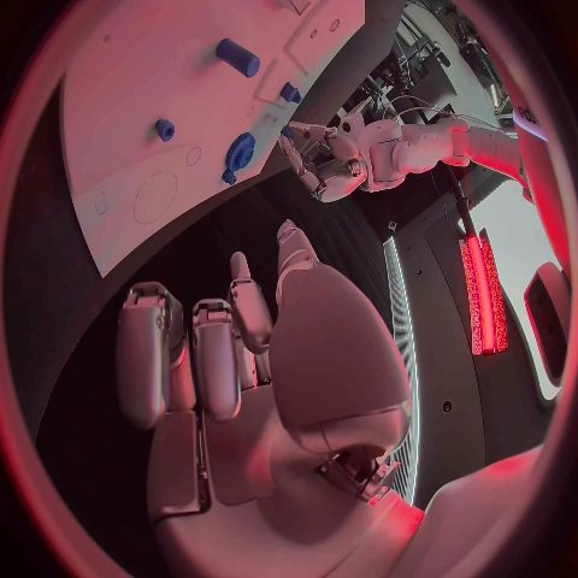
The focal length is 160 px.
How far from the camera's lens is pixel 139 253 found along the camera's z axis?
0.616 ft

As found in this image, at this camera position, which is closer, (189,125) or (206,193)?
(189,125)

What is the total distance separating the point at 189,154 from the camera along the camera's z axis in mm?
154

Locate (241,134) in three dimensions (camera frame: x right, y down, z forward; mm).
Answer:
(-68, -195, 208)

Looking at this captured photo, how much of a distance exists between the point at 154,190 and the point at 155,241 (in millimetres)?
98

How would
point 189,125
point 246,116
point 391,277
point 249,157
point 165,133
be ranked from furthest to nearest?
point 391,277, point 249,157, point 246,116, point 189,125, point 165,133

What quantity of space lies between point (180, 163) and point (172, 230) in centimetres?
12.3

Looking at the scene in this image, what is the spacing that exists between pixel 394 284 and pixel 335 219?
5.147 feet

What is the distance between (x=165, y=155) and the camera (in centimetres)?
12.3

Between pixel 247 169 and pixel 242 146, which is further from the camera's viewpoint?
pixel 247 169

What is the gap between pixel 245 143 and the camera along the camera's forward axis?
0.717ft

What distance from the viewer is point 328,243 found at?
1.186 meters

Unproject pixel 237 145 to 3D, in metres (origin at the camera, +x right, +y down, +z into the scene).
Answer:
(-0.072, -0.179, 0.210)

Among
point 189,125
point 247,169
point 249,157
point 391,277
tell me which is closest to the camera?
point 189,125

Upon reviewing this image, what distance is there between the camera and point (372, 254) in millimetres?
2047

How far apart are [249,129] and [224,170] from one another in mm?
72

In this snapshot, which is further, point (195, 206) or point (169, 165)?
point (195, 206)

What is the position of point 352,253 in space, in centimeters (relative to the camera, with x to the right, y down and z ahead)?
(66.4, -27.5, 149.6)

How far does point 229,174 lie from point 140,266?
199 mm

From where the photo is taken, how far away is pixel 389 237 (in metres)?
2.821

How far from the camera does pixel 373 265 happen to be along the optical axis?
1930 millimetres

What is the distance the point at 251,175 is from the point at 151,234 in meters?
0.261

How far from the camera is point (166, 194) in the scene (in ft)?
0.541
